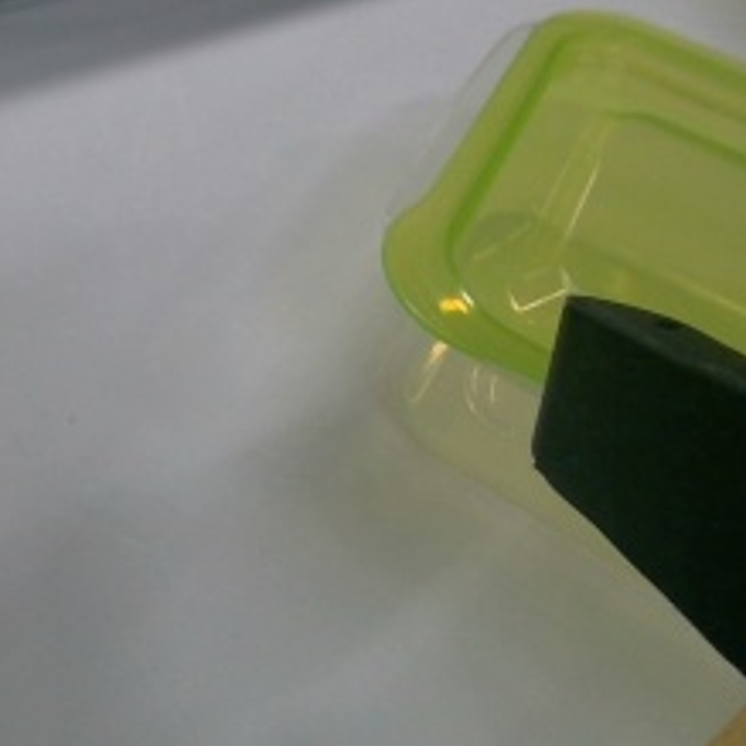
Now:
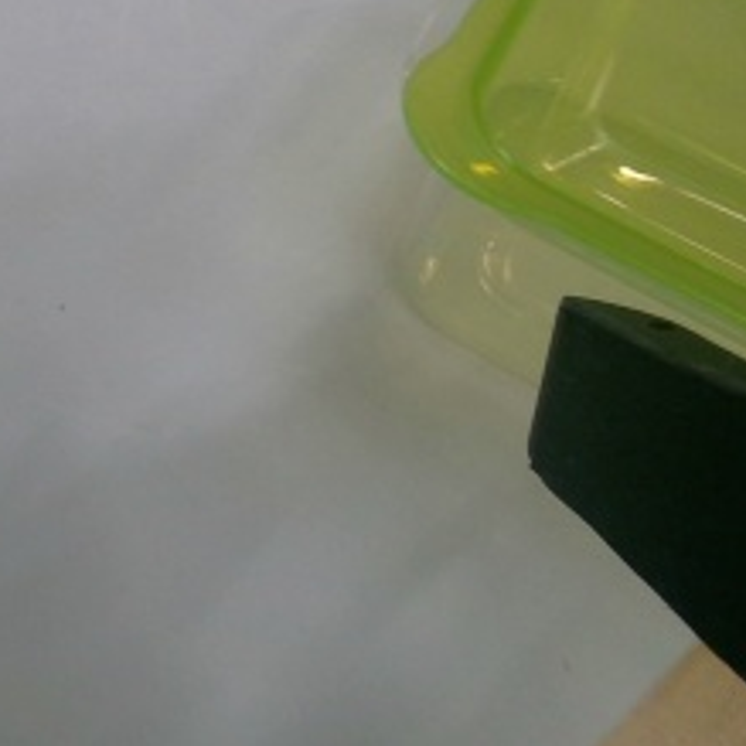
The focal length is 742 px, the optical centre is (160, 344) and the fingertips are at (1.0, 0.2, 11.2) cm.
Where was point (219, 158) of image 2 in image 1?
[222, 279]
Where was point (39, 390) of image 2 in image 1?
[45, 494]
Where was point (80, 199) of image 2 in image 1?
[91, 314]
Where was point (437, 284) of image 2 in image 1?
[424, 404]
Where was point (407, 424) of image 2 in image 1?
[393, 536]
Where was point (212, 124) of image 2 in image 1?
[217, 246]
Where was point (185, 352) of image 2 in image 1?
[184, 460]
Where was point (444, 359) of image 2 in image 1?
[430, 475]
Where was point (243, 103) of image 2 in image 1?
[246, 228]
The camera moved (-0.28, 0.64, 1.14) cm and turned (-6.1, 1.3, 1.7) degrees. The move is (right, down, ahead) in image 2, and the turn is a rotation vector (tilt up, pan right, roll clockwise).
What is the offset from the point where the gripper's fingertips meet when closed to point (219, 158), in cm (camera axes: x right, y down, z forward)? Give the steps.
In image 1: (222, 279)
Lens distortion: small
Corrected for the turn = (222, 279) rotated by (6.1, -1.3, -1.7) degrees = (203, 197)
Shift in y = 197 - 158 = 39 px
Pixels from centre = 197 - 344 = -147 px
Depth = (focal length * move down - pixels from centre * move ahead) / shift = (742 * 0.64 - (-147) * 1.14) / 39 = (474.88 - (-167.58)) / 39 = 642.46 / 39 = 16.5 cm
Right of the camera = (x - centre x) * depth / focal length = (219 - 160) * 16.5 / 742 = 1.3 cm
Down from the camera = (y - centre y) * depth / focal length = (158 - 344) * 16.5 / 742 = -4.1 cm
Offset = (right, down, depth) - fingertips = (1.3, -4.1, 16.5) - (1.0, 0.2, 11.2) = (0.3, -4.3, 5.3) cm
Would closing now pinch that exact spot? no
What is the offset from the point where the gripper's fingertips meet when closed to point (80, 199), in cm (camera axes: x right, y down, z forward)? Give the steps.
In image 1: (91, 314)
Lens distortion: small
Corrected for the turn = (91, 314) rotated by (6.1, -1.3, -1.7) degrees = (71, 236)
Shift in y = 236 - 199 = 37 px
Pixels from centre = 236 - 344 = -108 px
Depth = (focal length * move down - pixels from centre * move ahead) / shift = (742 * 0.64 - (-108) * 1.14) / 37 = (474.88 - (-123.12)) / 37 = 598 / 37 = 16.2 cm
Right of the camera = (x - centre x) * depth / focal length = (80 - 160) * 16.2 / 742 = -1.7 cm
Down from the camera = (y - centre y) * depth / focal length = (199 - 344) * 16.2 / 742 = -3.2 cm
Offset = (right, down, depth) - fingertips = (-1.7, -3.2, 16.2) - (1.0, 0.2, 11.2) = (-2.7, -3.4, 5.0) cm
Would closing now pinch that exact spot? no
